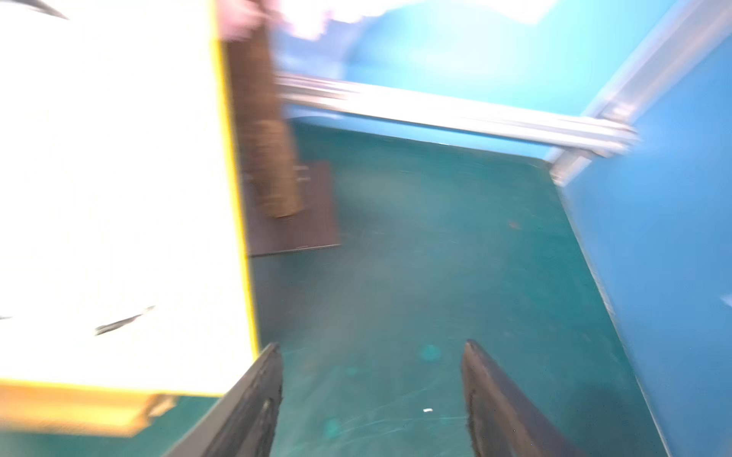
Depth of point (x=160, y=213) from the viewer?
The depth of point (x=160, y=213) is 141 mm.

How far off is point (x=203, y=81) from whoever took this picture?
The z-distance from the camera to point (x=203, y=81) is 117 mm.

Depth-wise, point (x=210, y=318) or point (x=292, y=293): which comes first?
Between point (x=210, y=318) and point (x=292, y=293), the lens is nearest to point (x=210, y=318).

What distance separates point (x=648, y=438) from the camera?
The camera sees point (x=648, y=438) at a depth of 265 mm.

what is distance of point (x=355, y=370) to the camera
The distance between the camera and point (x=355, y=370) comes out to 271 mm.

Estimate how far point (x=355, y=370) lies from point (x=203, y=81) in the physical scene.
The vector from point (x=203, y=81) to point (x=355, y=370) has a length of 266 mm.

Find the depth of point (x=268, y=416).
Point (x=268, y=416) appears at a camera distance of 89 mm.

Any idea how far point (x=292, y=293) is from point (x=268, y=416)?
Measured point to point, point (x=292, y=293) and point (x=268, y=416) are 226 mm apart.

